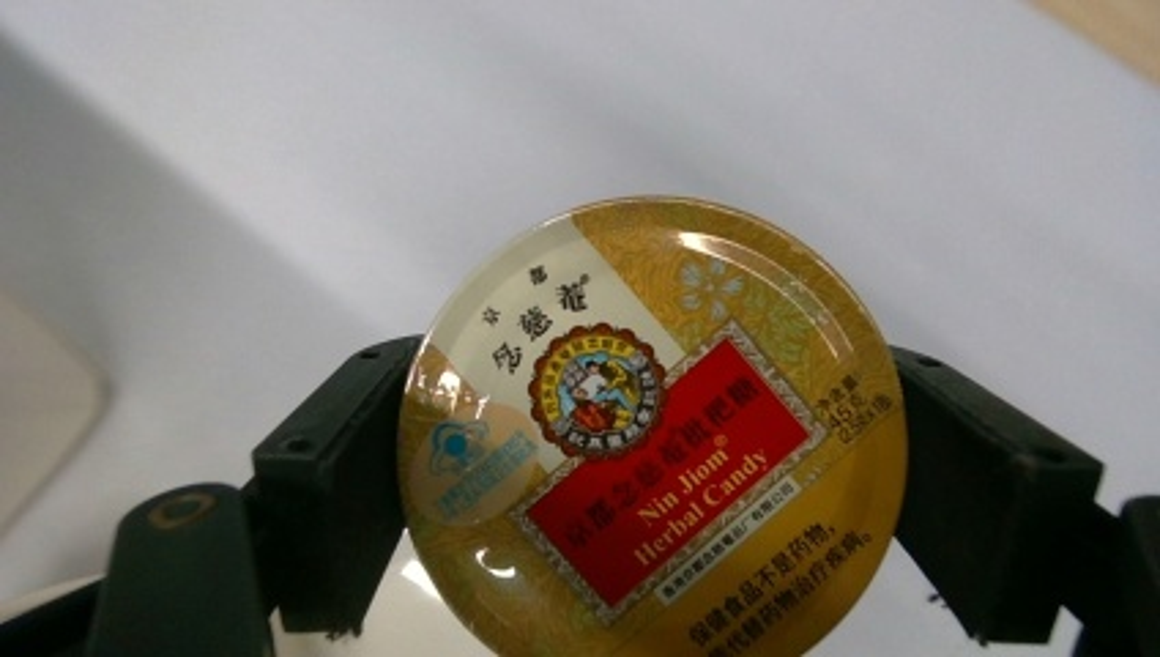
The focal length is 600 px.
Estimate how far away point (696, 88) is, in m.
0.208
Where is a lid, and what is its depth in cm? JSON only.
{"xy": [655, 428], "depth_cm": 8.0}
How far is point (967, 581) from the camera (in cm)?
7.4
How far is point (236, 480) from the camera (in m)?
0.193
